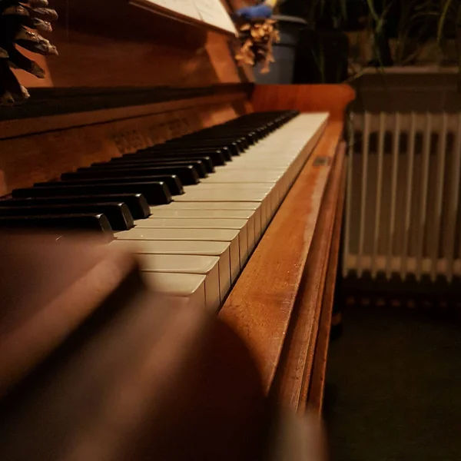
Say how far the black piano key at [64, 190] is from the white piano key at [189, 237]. About 8.3 cm, straight-line.
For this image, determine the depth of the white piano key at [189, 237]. Its depth is about 41.0 cm.
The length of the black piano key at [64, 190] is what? About 8.1 cm, I think.
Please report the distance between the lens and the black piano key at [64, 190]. I'd estimate 45.4 cm.
